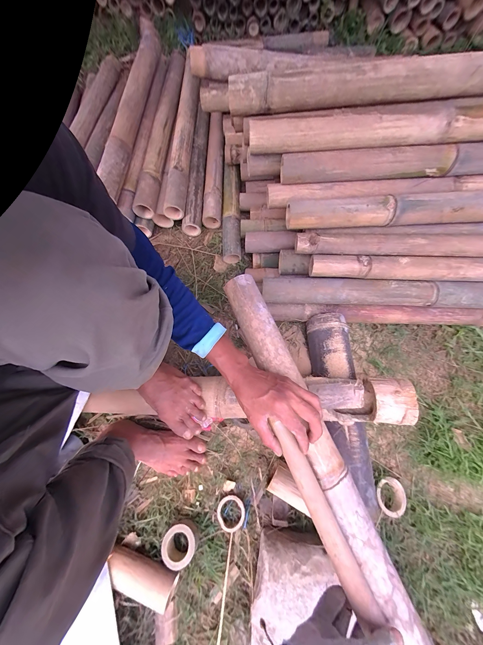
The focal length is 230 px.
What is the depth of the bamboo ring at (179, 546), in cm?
48.1
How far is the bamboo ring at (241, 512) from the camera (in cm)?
51.2
